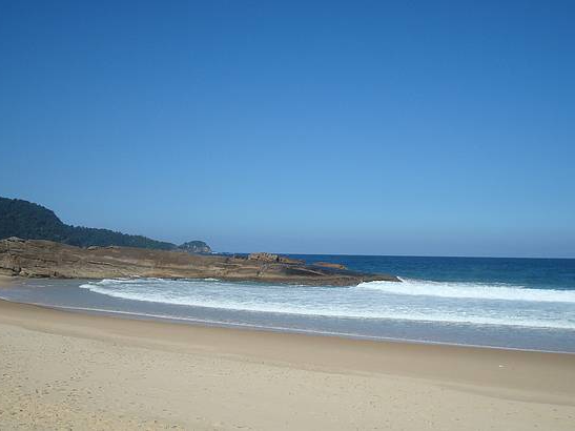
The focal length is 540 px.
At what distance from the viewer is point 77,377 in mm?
9244

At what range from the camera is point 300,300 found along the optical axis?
26.7 m

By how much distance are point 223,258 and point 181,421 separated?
34769mm

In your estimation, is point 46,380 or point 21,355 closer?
point 46,380

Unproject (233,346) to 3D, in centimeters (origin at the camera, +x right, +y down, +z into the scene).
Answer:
(-137, 335, 1376)

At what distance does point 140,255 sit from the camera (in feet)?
135

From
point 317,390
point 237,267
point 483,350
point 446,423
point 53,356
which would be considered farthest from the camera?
point 237,267

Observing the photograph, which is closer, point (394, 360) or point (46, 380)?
point (46, 380)

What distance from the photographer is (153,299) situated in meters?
26.4

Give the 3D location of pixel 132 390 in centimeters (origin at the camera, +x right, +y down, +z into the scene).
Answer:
(-248, 281, 863)

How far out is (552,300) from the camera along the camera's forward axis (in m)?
28.8

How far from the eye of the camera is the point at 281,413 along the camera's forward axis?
307 inches

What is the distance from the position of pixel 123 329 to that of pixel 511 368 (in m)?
10.7

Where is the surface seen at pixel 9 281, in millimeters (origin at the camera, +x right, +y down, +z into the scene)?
(-17549, 4164, 34080)

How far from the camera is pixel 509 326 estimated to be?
18.6 m

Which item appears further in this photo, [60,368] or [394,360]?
[394,360]

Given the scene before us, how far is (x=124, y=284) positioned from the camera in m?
35.6

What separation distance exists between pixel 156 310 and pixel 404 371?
42.6 feet

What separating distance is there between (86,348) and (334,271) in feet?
99.2

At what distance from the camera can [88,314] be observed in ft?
63.9

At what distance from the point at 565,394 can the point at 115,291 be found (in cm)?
2480

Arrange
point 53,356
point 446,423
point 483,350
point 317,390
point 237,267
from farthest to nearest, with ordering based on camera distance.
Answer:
1. point 237,267
2. point 483,350
3. point 53,356
4. point 317,390
5. point 446,423

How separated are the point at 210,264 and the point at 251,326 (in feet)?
76.3
